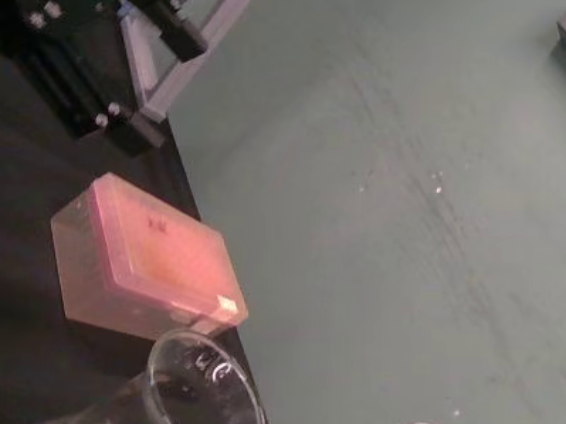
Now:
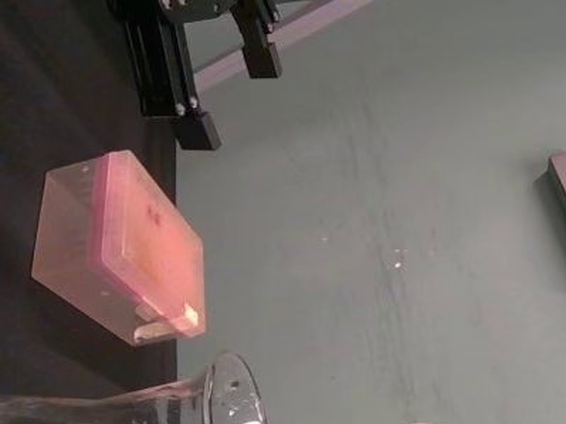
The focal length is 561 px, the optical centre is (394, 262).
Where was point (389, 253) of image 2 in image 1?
[427, 180]
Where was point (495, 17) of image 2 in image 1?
out of view
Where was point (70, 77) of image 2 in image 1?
[42, 124]
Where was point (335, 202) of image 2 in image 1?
[359, 149]
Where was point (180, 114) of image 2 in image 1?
[104, 124]
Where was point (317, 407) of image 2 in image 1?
[405, 349]
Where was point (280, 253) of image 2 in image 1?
[324, 217]
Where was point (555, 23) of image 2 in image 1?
out of view
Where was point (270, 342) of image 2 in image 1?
[343, 303]
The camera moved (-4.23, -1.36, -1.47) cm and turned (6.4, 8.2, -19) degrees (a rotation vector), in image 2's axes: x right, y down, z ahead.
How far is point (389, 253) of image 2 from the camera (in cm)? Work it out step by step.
Match in image 1: (427, 180)
Lens distortion: small
Corrected for the turn = (427, 180) rotated by (-6.4, -8.2, 19) degrees = (362, 244)
Parallax in x = 362 - 389 = -27 px
Pixels from centre = 362 - 394 = -32 px
Depth = (focal length × move right - pixels from centre × move ahead) / parallax = (561 × (-4.23) - (-32) × (-1.47)) / (-27) = (-2373.03 - 47.04) / (-27) = -2420.07 / (-27) = 89.6 cm
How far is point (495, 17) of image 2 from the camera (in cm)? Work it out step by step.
Match in image 1: out of view, so can't triangulate
Depth ≈ 111.1 cm
